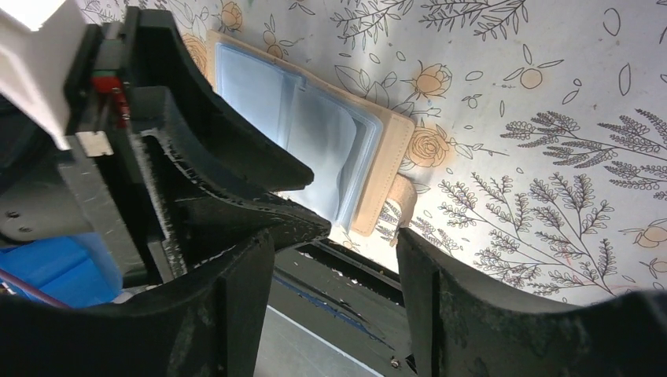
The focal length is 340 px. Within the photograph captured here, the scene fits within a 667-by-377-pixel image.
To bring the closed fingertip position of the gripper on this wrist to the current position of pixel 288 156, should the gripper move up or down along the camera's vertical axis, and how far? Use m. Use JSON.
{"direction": "up", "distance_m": 0.039}

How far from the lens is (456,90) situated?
0.178 m

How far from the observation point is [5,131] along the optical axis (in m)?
0.114

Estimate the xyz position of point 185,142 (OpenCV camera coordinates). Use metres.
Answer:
(-0.051, -0.017, 0.115)

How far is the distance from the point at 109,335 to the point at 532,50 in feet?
0.593

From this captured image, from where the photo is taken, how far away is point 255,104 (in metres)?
0.248

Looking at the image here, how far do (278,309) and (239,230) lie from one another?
0.259 m

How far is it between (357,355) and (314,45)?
1.007 feet

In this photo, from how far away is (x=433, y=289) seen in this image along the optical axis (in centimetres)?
9.4

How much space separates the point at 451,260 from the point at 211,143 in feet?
0.428

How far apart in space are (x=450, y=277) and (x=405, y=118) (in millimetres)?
127

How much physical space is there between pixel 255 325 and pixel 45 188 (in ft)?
0.291

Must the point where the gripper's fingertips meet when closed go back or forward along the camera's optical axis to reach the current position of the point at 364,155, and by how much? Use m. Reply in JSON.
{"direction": "forward", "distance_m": 0.069}

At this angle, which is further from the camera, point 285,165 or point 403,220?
point 403,220

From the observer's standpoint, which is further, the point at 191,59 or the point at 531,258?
the point at 531,258

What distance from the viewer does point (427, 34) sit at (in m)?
0.171

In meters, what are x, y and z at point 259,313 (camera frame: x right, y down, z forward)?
(-0.028, 0.044, 0.124)

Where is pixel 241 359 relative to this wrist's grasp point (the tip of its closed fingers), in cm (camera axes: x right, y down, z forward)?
(-2.8, 3.2, -4.8)

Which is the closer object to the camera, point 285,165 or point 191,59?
point 191,59

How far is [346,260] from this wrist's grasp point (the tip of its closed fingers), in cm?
15.4

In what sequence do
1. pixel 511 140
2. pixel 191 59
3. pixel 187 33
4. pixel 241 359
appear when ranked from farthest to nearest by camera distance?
pixel 187 33 > pixel 511 140 > pixel 191 59 > pixel 241 359

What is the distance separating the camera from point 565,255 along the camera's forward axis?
194 millimetres

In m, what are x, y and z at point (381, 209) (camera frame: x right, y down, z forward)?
(0.032, 0.012, 0.243)

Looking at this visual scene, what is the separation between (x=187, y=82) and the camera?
0.498 ft

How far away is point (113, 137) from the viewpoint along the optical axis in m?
0.107

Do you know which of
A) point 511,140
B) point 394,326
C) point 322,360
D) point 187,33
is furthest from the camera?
point 322,360

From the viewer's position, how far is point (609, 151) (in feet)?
0.517
